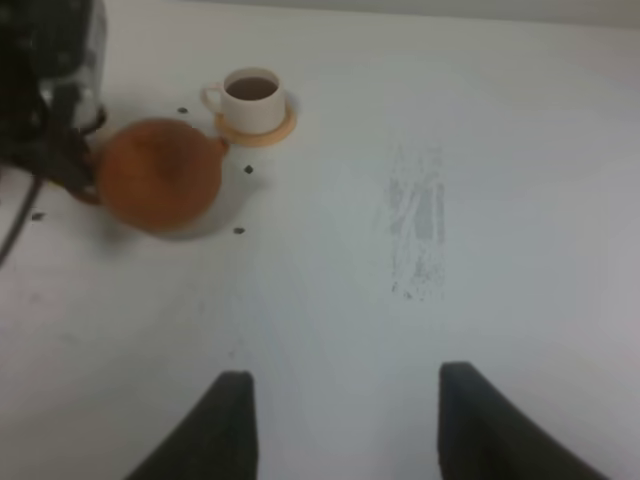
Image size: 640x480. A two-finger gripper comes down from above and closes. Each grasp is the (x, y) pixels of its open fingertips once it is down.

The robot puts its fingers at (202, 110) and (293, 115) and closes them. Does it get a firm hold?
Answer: Yes

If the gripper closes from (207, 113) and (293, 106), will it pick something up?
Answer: Yes

